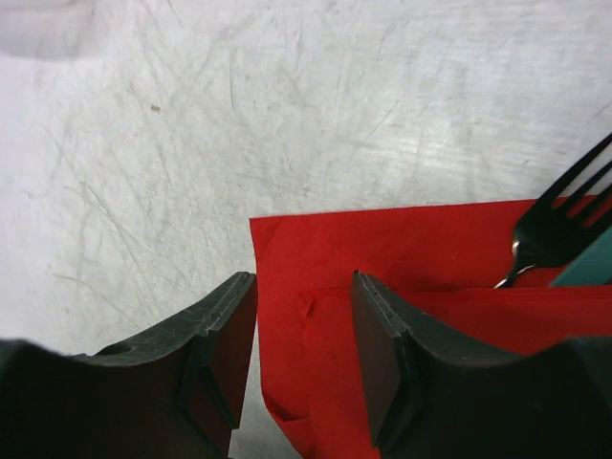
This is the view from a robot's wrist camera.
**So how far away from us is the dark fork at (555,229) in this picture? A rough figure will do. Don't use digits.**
One hundred forty-one millimetres.

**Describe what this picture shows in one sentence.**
A black two-fingered gripper is positioned over a red cloth on a scuffed, pale surface, with a fork and part of a teal object at the right edge.

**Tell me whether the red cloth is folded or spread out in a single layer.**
The red cloth is folded, with one layer lying over another.

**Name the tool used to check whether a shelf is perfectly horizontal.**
A spirit level

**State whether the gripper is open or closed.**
Open

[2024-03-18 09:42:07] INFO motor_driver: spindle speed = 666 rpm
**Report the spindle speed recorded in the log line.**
666 rpm

